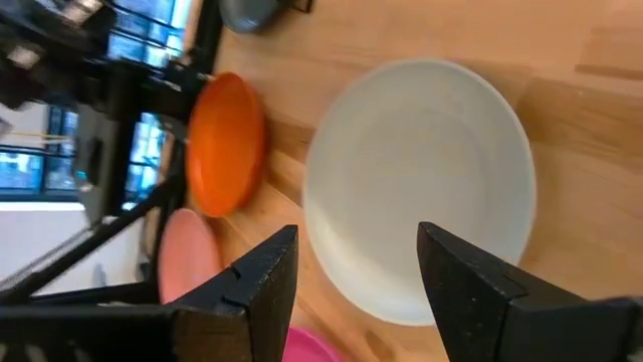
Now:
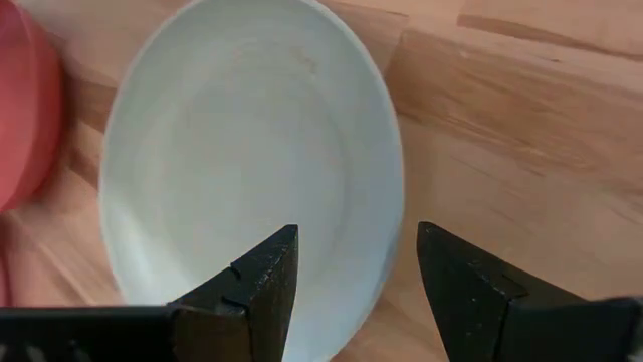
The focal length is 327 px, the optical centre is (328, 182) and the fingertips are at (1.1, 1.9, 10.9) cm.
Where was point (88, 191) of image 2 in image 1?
[281, 198]
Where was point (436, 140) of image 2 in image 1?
[560, 155]
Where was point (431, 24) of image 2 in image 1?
[552, 73]
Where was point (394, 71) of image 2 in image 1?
[523, 109]
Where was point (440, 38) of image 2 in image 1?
[560, 83]
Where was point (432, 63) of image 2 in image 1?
[554, 101]
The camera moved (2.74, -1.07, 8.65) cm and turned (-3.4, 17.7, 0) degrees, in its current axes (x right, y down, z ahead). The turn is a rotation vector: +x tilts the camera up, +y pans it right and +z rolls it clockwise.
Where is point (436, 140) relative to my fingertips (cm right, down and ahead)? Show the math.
Same point in image 1: (560, 155)
Lens distortion: small
With the camera's turn undone = (560, 155) rotated by (3.4, -17.7, 0) degrees = (433, 141)
Parallax in x = 433 - 436 = -3 px, too small to triangulate
Depth by eye ≈ 14.1 cm
Right of the camera = (x - centre x) * depth / focal length = (436 - 328) * 14.1 / 327 = 4.7 cm
Down from the camera = (y - centre y) * depth / focal length = (140 - 182) * 14.1 / 327 = -1.8 cm
Offset = (right, down, depth) - fingertips = (4.7, -1.8, 14.1) - (1.1, 1.9, 10.9) = (3.6, -3.7, 3.2) cm
Between the fingers? no
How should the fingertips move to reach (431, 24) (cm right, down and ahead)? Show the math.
Same point in image 1: (552, 73)
Lens distortion: small
With the camera's turn undone = (552, 73) rotated by (3.4, -17.7, 0) degrees = (429, 68)
Parallax in y = 68 - 24 = 44 px
Pixels from centre = 68 - 182 = -114 px
Depth = (focal length * move down - pixels from centre * move ahead) / parallax = (327 * (-1.07) - (-114) * 8.65) / 44 = (-349.89 - (-986.1)) / 44 = 636.21 / 44 = 14.5 cm
Right of the camera = (x - centre x) * depth / focal length = (431 - 328) * 14.5 / 327 = 4.6 cm
Down from the camera = (y - centre y) * depth / focal length = (24 - 182) * 14.5 / 327 = -7.0 cm
Offset = (right, down, depth) - fingertips = (4.6, -7.0, 14.5) - (1.1, 1.9, 10.9) = (3.5, -8.9, 3.6) cm
Between the fingers? no
